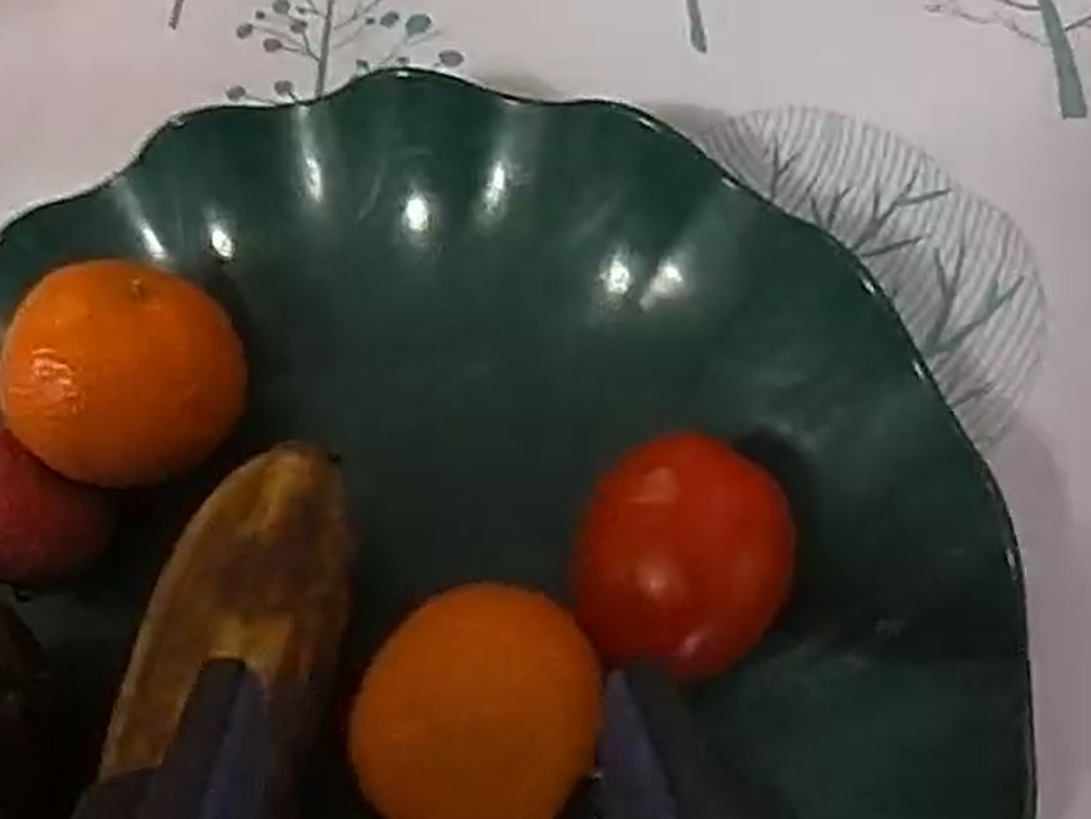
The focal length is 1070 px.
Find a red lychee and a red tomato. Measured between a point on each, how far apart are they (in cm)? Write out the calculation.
Red lychee: at (28, 511), depth ≈ 18.9 cm
Red tomato: at (682, 555), depth ≈ 14.9 cm
Gap across the image ≈ 11.1 cm
Depth gap = 18.9 − 14.9 = 4.0 cm
Distance = √(gap across the image² + depth gap²) = √(11.1² + 4.0²) = 11.8 cm
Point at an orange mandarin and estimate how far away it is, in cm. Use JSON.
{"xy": [476, 737], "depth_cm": 13.9}
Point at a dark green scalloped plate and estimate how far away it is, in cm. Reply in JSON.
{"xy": [481, 206], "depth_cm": 19.1}
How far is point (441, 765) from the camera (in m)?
0.14
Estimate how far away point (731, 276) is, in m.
0.17
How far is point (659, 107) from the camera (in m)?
0.21
